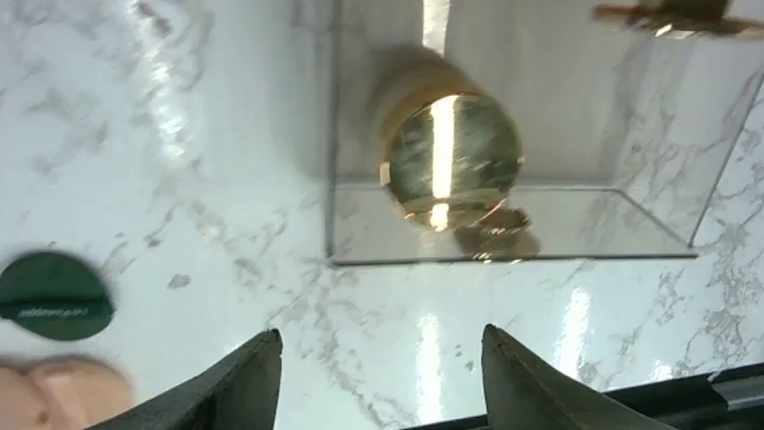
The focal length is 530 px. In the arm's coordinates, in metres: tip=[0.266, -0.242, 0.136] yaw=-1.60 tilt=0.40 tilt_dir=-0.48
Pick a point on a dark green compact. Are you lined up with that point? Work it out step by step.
Dark green compact: pixel (50, 293)
Going straight down, the gripper lands at: (335, 188)
Error right in the image: about -0.140 m
Error up in the image: about -0.040 m
Image right, in the arm's axes = (cos(yaw), sin(yaw)) = (cos(-1.60), sin(-1.60)) = (-0.029, -1.000)
Image up, in the arm's axes = (-sin(yaw), cos(yaw)) = (1.000, -0.029)
Move = error right * image right + error up * image up = -0.140 * (-0.029, -1.000) + (-0.040) * (1.000, -0.029) = (-0.036, 0.141) m
Target = tip + move = (0.266, -0.242) + (-0.036, 0.141) = (0.230, -0.101) m
Distance to move = sqrt((-0.036)^2 + 0.141^2) = 0.146 m
Lined up (within 0.02 m)? 0.146 >= 0.02, so no
